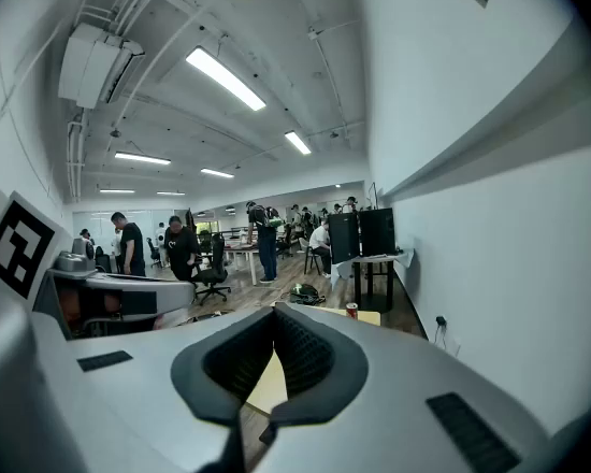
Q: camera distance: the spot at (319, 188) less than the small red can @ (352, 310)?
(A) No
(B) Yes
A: A
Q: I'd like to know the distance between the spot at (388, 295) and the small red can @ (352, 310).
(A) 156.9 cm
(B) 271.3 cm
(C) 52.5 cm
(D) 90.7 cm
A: A
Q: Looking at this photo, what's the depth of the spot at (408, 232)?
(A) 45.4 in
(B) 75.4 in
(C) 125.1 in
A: B
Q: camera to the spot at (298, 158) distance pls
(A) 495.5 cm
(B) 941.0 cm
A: A
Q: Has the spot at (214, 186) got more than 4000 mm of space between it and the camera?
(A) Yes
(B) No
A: A
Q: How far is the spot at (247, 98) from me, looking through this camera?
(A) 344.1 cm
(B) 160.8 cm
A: B
